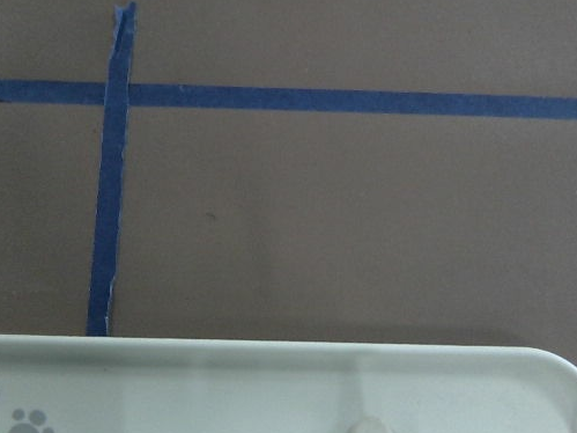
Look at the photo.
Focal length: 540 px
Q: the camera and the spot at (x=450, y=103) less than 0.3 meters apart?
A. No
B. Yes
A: B
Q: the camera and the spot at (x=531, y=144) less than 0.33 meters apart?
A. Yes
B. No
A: A
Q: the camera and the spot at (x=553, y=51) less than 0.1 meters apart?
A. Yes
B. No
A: B
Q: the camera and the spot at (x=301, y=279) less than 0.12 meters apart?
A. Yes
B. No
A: B
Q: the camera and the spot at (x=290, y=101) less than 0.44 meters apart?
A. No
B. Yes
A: B
